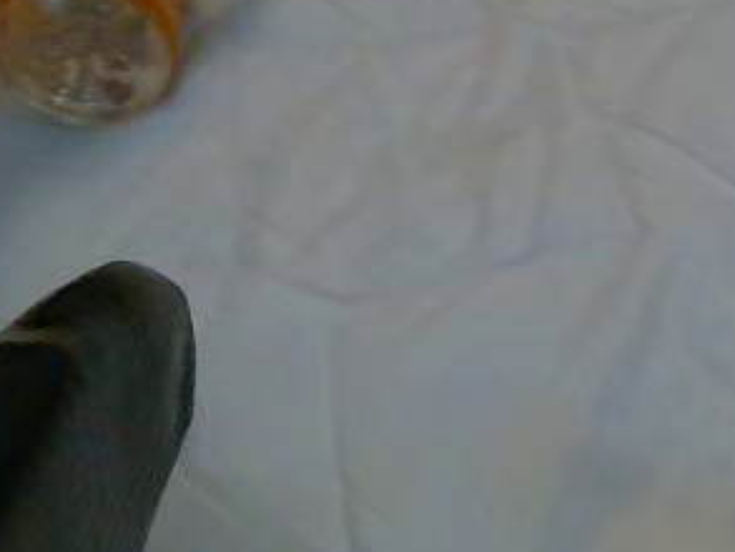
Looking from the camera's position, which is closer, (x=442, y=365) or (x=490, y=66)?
(x=442, y=365)

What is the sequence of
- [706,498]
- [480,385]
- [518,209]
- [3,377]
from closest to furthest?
[3,377], [706,498], [480,385], [518,209]

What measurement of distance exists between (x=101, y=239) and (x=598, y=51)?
0.172m

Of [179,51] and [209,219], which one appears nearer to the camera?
[209,219]

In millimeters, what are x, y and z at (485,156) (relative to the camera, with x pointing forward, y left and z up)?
(310, -37, 36)

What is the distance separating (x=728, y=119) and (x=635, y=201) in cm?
4.5

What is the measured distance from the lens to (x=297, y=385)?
0.907 ft

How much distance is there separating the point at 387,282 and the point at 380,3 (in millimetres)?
131

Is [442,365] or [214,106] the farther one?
[214,106]

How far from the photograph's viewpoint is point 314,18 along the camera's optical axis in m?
0.368

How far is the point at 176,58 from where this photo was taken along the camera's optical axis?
1.139 ft

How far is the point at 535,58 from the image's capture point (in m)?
0.335

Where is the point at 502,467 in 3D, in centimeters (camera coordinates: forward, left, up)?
(25.1, -3.4, -4.7)

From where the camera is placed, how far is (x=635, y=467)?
24.2cm

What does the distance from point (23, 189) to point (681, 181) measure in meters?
0.211

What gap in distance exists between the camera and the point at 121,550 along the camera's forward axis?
8.5cm

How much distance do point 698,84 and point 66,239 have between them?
0.675ft

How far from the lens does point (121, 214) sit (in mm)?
324

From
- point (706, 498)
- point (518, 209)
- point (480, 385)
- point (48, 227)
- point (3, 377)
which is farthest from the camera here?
point (48, 227)

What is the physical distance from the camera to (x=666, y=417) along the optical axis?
0.809 feet

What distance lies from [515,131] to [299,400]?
10.9 centimetres

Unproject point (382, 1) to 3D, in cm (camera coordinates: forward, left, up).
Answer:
(36.9, -0.6, 10.1)

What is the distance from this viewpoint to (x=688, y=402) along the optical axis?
24.7 cm
